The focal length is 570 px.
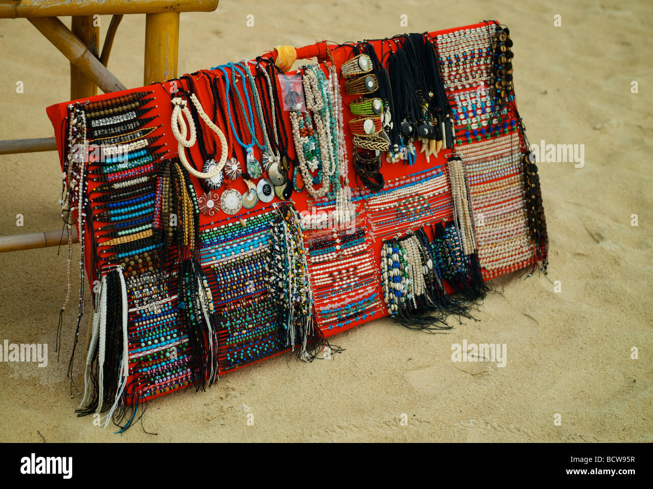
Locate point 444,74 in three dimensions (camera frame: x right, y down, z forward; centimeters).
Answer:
(54, -78, 261)

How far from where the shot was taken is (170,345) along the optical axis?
2.17 m

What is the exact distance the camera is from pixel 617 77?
15.7ft

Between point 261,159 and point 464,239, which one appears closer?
point 261,159

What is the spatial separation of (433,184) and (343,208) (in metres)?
0.49

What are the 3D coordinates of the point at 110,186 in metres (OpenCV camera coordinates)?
(-0.76, -0.20, 1.99)

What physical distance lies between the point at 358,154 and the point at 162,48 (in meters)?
0.90

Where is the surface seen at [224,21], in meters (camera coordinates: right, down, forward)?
(-0.92, -2.01, 5.08)

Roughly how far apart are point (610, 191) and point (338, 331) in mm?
2175

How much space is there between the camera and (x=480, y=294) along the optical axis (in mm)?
2799

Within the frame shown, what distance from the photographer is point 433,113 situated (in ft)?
8.54

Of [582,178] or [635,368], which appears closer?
[635,368]

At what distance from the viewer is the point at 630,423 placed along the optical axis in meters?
2.20

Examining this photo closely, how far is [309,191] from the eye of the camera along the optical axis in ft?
7.79

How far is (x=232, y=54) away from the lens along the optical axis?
15.4ft

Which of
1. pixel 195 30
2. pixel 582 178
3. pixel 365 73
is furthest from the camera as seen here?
pixel 195 30

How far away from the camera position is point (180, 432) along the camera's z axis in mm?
2091

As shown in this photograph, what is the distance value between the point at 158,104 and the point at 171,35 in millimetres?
392

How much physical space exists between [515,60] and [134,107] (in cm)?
393

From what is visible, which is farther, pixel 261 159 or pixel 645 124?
pixel 645 124

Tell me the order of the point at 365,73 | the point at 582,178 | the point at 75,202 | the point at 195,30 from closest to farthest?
the point at 75,202, the point at 365,73, the point at 582,178, the point at 195,30

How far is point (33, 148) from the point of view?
2569 mm
